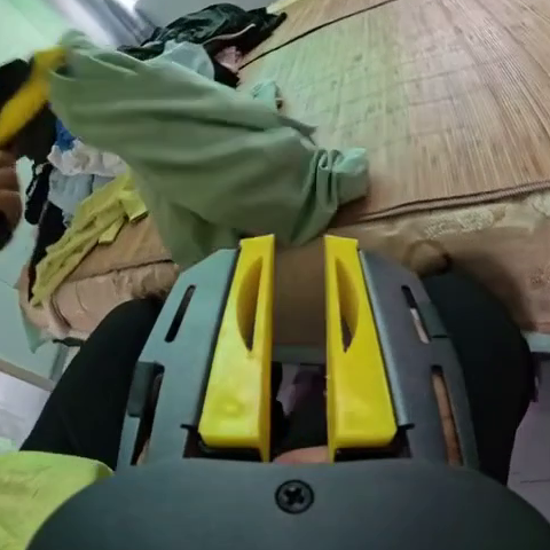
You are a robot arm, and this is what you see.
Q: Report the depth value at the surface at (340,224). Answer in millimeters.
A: Approx. 432 millimeters
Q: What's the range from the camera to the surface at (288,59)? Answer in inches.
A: Approx. 38.1 inches
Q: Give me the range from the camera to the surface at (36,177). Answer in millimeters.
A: Approx. 1300 millimeters
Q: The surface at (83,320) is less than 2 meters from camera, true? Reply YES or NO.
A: YES
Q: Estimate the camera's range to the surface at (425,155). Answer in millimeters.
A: Approx. 405 millimeters
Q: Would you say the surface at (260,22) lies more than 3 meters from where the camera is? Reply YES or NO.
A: NO
